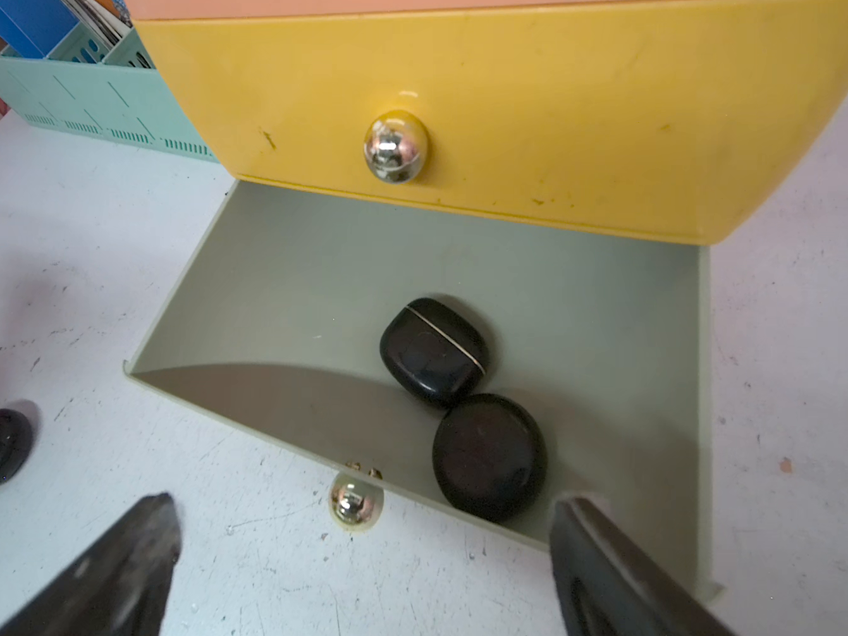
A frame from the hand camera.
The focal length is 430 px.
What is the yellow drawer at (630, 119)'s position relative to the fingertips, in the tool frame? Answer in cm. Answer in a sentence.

I can touch the yellow drawer at (630, 119) with my fingertips by moving 7.3 centimetres right, 7.2 centimetres up and 6.6 centimetres forward.

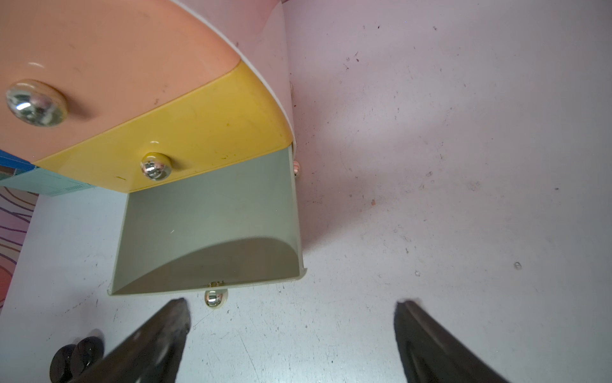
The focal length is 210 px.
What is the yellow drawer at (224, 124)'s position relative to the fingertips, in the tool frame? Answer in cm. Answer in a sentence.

I can touch the yellow drawer at (224, 124) with my fingertips by moving 5.3 centimetres left, 5.9 centimetres up and 9.6 centimetres forward.

